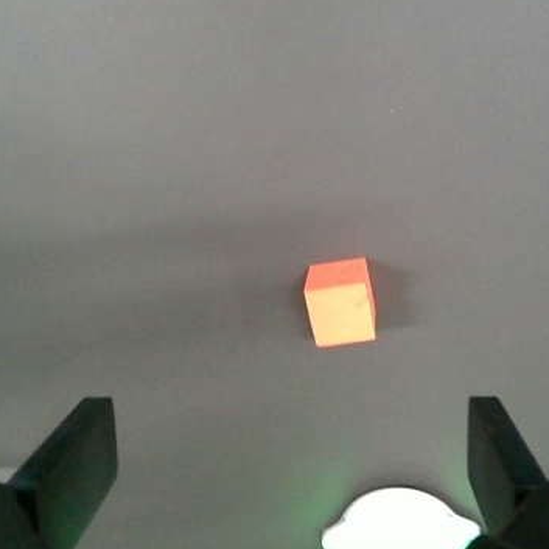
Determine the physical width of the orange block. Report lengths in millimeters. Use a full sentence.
The estimated width of the orange block is 64 mm.

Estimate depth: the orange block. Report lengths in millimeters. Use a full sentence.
In this image, the depth of the orange block is roughly 586 mm.

